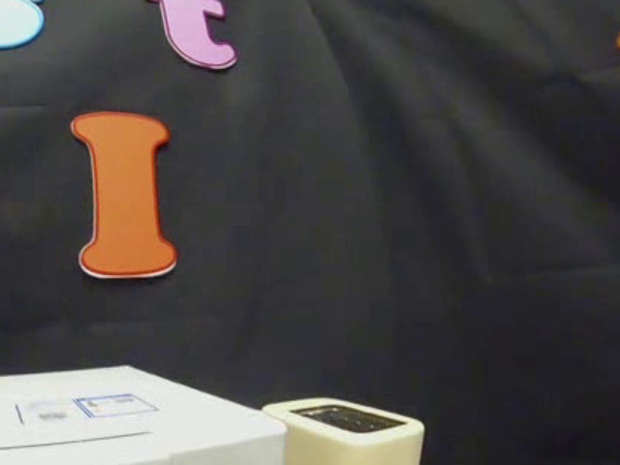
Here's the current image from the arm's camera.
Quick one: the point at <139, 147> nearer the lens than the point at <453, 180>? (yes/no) Yes.
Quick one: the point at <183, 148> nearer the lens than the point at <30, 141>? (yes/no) No.
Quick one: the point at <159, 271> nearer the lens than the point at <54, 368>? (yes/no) No.
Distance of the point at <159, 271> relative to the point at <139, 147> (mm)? 237 millimeters.
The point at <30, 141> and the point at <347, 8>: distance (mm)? 934 millimeters.
